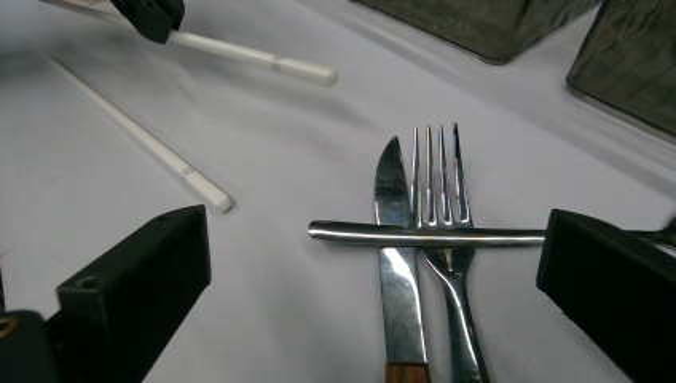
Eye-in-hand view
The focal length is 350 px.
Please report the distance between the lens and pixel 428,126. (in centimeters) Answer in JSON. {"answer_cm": 17.2}
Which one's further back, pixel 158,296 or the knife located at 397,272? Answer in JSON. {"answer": "knife located at 397,272"}
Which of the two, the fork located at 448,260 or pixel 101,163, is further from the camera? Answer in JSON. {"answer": "pixel 101,163"}
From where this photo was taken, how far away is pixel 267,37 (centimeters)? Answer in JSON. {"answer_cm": 25.8}
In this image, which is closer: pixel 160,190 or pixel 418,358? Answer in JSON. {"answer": "pixel 418,358"}
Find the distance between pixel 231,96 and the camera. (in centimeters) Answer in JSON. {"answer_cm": 21.7}
